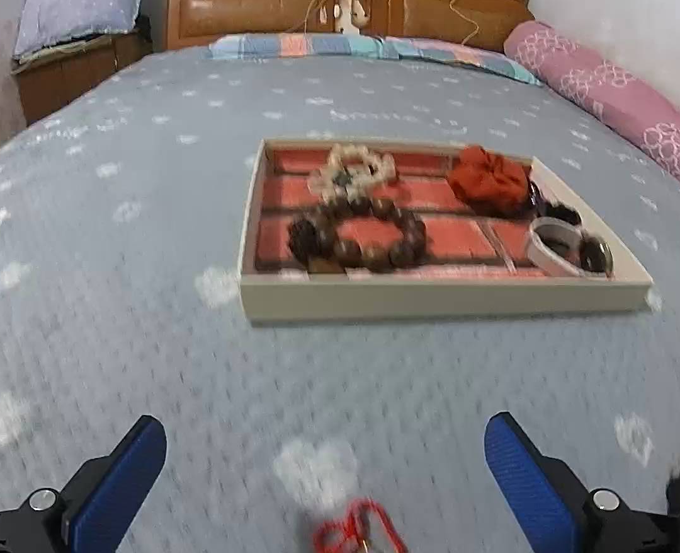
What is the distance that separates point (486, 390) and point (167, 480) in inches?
7.00

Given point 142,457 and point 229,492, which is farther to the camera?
point 229,492

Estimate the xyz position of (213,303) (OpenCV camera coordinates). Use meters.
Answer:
(-0.084, 0.017, 0.248)

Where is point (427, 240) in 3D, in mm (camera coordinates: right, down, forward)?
(72, -30, 319)

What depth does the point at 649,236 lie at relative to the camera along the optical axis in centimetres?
38.5

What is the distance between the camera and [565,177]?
494mm

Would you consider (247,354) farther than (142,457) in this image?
Yes

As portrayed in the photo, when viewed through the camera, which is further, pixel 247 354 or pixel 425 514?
pixel 247 354

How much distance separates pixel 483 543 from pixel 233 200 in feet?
1.106

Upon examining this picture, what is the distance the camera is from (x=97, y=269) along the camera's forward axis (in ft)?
0.874

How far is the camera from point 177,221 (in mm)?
324

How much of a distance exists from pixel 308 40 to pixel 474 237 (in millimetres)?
1262

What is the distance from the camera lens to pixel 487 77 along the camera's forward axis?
1.193 meters

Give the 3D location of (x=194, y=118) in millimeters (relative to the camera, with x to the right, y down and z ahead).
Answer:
(-240, -269, 585)

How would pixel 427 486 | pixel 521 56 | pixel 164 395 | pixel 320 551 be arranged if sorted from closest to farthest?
pixel 320 551 < pixel 427 486 < pixel 164 395 < pixel 521 56

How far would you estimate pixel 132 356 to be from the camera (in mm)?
207

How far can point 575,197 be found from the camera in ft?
1.180

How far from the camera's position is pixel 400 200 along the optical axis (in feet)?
1.210

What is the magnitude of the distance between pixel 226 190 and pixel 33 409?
0.272 m

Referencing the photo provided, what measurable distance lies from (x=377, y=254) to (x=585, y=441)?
18.6 cm

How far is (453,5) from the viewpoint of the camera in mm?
1460

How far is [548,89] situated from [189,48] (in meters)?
1.514

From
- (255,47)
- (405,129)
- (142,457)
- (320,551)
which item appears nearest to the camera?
(142,457)
